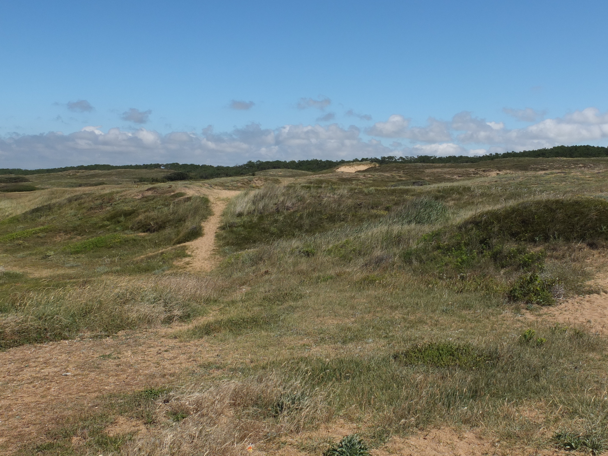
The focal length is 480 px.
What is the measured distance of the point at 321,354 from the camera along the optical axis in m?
8.33

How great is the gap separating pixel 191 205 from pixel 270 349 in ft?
75.3

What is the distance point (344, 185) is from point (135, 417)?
30.8 meters

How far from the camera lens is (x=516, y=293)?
1151cm

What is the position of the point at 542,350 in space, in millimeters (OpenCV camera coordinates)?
(4022, 2066, 7813)

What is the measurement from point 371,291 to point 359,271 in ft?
7.59

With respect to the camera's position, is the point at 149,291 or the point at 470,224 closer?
the point at 149,291

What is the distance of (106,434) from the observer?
5.51 meters

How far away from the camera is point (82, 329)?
10.5 m

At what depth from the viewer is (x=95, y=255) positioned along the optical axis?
23.5 metres

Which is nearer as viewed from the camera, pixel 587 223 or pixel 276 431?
pixel 276 431

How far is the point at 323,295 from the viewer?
1301 centimetres

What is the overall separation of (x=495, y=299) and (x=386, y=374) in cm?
576

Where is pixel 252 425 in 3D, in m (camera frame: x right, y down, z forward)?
(-0.55, 2.20, 5.58)

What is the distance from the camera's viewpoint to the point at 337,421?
585 centimetres

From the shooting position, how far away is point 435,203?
948 inches

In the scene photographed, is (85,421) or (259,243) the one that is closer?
(85,421)

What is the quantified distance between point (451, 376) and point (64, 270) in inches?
711

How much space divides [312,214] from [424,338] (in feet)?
62.1

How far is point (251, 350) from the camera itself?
8.83 metres

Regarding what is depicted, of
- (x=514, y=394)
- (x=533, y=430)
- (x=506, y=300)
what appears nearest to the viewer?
(x=533, y=430)

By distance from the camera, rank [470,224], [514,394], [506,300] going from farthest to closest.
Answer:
1. [470,224]
2. [506,300]
3. [514,394]

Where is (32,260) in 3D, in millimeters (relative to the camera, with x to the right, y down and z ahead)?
(-12188, 1396, 23101)
